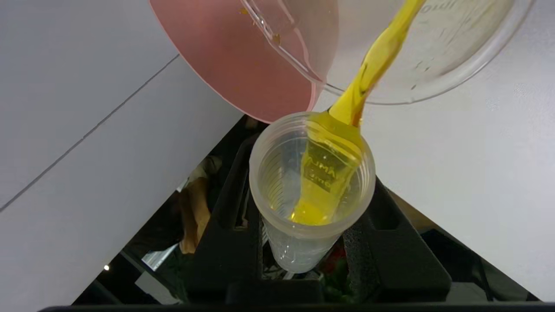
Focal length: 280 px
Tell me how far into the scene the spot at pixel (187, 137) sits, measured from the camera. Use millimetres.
513 millimetres

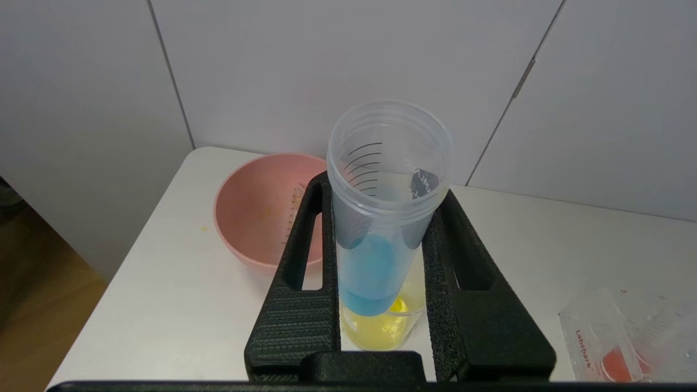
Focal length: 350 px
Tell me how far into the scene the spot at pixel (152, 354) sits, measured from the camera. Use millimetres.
340 millimetres

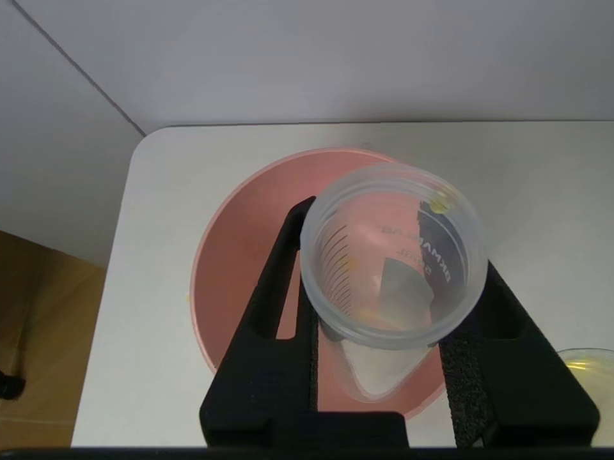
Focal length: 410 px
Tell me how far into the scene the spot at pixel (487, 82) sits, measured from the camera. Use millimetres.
267 millimetres

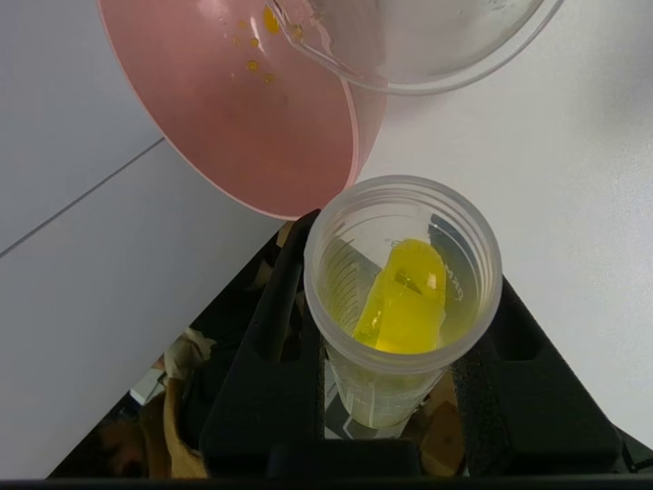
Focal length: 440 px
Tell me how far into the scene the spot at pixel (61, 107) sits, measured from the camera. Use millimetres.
298 millimetres

